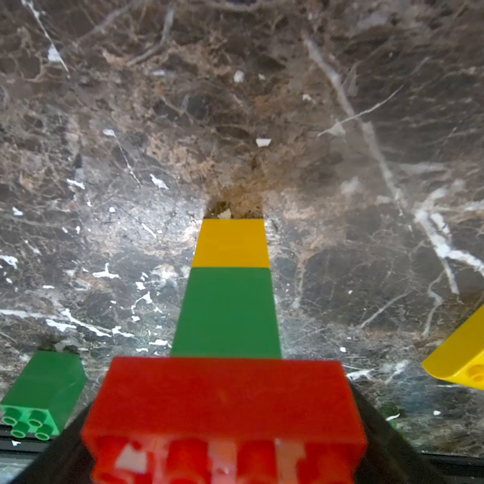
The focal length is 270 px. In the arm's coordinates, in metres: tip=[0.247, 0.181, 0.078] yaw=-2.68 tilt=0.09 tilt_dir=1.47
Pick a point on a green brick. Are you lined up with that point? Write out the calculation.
Green brick: pixel (226, 326)
Spot straight below the gripper: (237, 267)
Error right in the picture ~ -0.002 m
Error up in the picture ~ 0.028 m, ignoring height (the point only appears below the landing spot because of the viewpoint)
Picture right, in the arm's axes = (cos(yaw), sin(yaw)) = (cos(-2.68), sin(-2.68)) = (-0.895, -0.445)
Picture up, in the arm's axes = (-sin(yaw), cos(yaw)) = (0.445, -0.895)
Move = error right * picture right + error up * picture up = -0.002 * (-0.895, -0.445) + 0.028 * (0.445, -0.895) = (0.014, -0.024) m
Target = tip + move = (0.247, 0.181) + (0.014, -0.024) = (0.261, 0.157) m
Length of the move = sqrt(0.014**2 + (-0.024)**2) = 0.028 m
Lined up (within 0.02 m)? 0.028 >= 0.02, so no
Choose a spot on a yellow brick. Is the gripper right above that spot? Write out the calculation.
Yellow brick: pixel (231, 240)
Spot straight below the gripper: (237, 267)
Error right in the picture ~ -0.002 m
Error up in the picture ~ 0.029 m
Picture right, in the arm's axes = (cos(yaw), sin(yaw)) = (cos(-2.68), sin(-2.68)) = (-0.895, -0.445)
Picture up, in the arm's axes = (-sin(yaw), cos(yaw)) = (0.445, -0.895)
Move = error right * picture right + error up * picture up = -0.002 * (-0.895, -0.445) + 0.029 * (0.445, -0.895) = (0.015, -0.025) m
Target = tip + move = (0.247, 0.181) + (0.015, -0.025) = (0.262, 0.156) m
Length of the move = sqrt(0.015**2 + (-0.025)**2) = 0.029 m
Lined up (within 0.02 m)? 0.029 >= 0.02, so no
